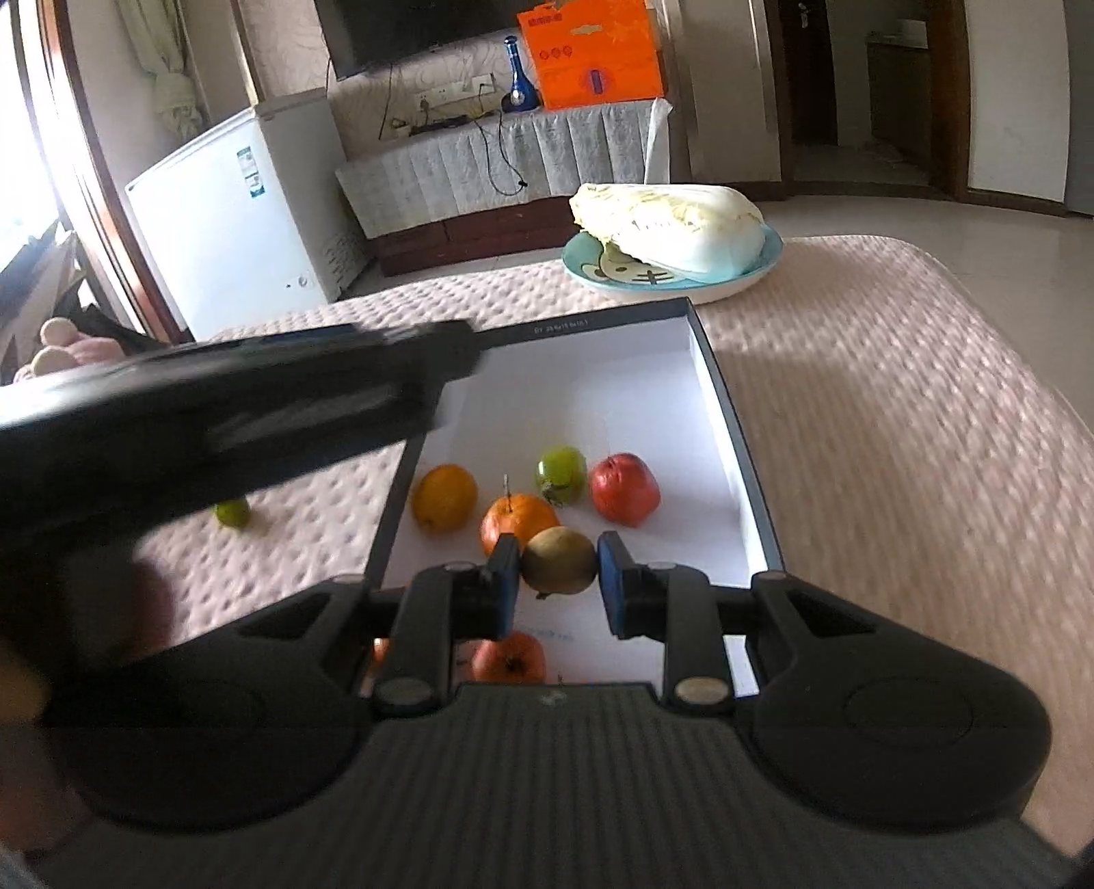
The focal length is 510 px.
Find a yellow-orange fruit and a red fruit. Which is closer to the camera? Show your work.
Yellow-orange fruit: at (445, 498), depth ≈ 25.6 cm
Red fruit: at (624, 489), depth ≈ 23.1 cm
Comparison: 23.1 < 25.6
Closer: red fruit
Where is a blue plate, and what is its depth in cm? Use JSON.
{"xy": [766, 263], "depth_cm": 37.9}
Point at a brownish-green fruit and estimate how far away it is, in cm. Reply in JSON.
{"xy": [559, 557], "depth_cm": 12.9}
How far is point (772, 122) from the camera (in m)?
1.647
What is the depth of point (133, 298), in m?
1.727
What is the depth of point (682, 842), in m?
0.033
